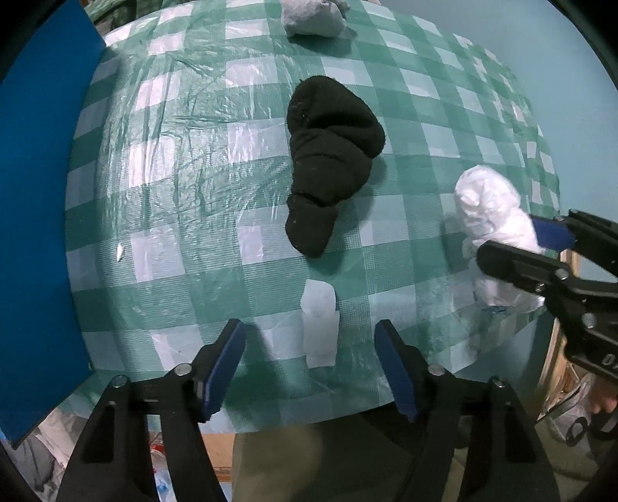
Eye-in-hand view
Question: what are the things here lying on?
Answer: a green and white checked tablecloth

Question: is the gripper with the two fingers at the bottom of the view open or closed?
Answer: it's open, with a gap between its two fingers.

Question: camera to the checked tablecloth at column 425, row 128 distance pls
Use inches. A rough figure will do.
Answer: about 5 inches

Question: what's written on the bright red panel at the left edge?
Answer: the panel is blue, with no writing visible

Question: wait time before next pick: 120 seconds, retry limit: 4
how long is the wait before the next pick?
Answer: the wait before the next pick is 120 seconds.

